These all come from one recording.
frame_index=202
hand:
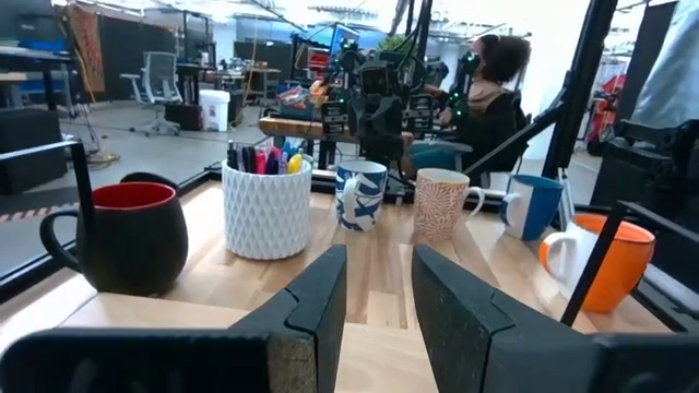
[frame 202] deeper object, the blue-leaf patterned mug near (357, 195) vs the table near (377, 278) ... The blue-leaf patterned mug
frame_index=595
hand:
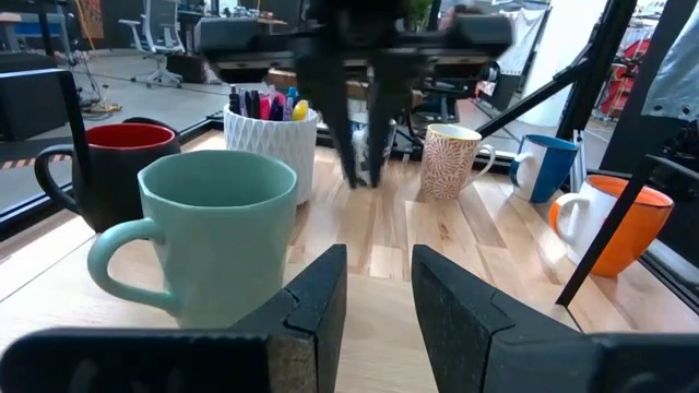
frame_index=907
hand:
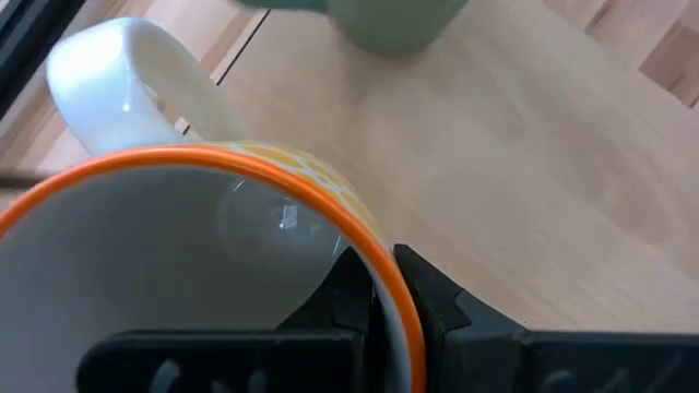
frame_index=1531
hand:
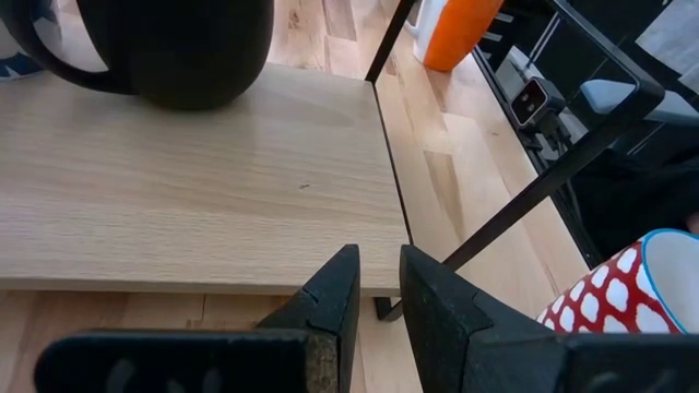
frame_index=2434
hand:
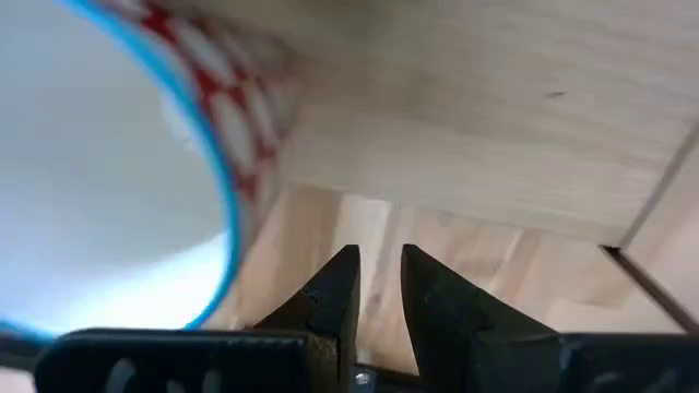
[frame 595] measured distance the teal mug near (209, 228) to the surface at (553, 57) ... 169 inches
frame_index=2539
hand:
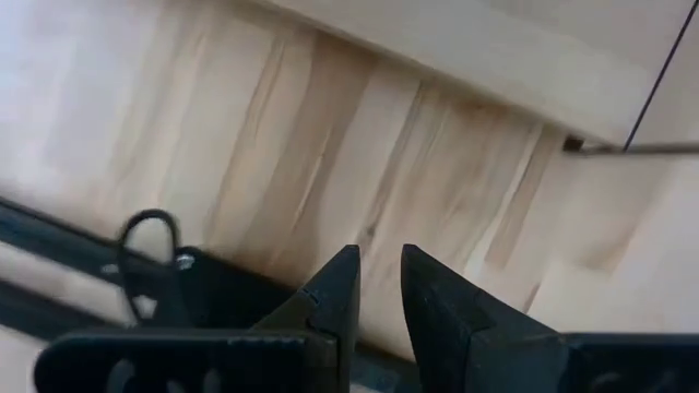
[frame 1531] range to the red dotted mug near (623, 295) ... 7 inches
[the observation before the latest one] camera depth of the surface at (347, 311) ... 3 inches
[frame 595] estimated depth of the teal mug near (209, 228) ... 7 inches
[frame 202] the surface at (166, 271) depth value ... 15 inches
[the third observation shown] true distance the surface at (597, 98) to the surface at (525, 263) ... 4 inches
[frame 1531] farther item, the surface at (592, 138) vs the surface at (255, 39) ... The surface at (255, 39)
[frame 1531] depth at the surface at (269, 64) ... 11 inches
